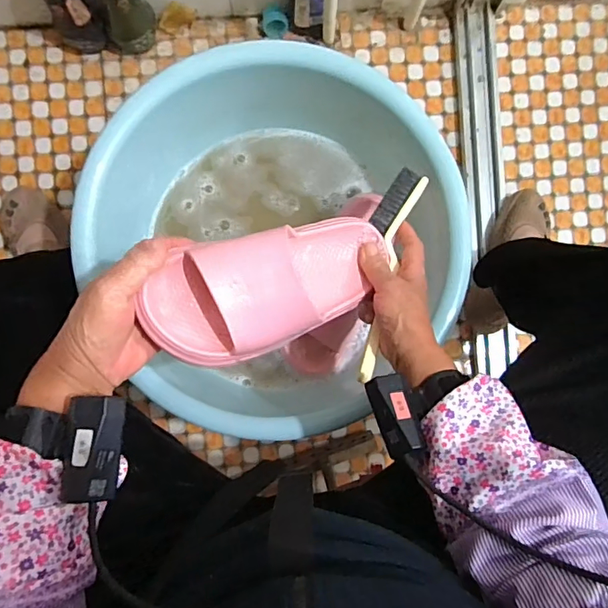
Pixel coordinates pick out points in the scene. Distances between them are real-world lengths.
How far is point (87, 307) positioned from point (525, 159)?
776 millimetres

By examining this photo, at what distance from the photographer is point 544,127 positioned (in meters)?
0.868

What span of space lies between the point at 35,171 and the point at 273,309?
0.677m

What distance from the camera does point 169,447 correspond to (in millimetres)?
476

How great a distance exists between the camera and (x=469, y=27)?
33.74 inches

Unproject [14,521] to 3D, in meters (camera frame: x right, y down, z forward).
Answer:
(-0.176, 0.133, 0.296)

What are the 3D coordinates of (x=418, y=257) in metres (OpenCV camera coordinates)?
(0.118, -0.047, 0.505)

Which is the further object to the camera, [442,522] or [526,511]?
[442,522]

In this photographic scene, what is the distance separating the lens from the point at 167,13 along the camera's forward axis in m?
0.858

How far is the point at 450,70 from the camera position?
2.851 ft

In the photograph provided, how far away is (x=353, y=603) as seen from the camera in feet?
0.757

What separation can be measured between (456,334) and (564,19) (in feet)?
1.890

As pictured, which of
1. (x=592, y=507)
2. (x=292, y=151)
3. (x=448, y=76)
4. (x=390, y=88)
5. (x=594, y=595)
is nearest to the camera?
(x=594, y=595)

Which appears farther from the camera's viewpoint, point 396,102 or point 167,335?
point 396,102

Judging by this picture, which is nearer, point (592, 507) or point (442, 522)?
point (592, 507)

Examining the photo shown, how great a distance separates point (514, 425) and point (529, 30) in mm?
785

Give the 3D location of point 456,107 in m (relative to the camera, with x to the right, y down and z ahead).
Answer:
(0.263, -0.335, 0.868)

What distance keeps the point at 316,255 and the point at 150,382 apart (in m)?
0.238

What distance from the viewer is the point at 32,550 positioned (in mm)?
302

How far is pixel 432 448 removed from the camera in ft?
1.257

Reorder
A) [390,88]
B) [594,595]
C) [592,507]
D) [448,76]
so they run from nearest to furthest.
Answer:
[594,595], [592,507], [390,88], [448,76]

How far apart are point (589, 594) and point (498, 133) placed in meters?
0.752

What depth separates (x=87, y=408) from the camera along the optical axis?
12.68 inches
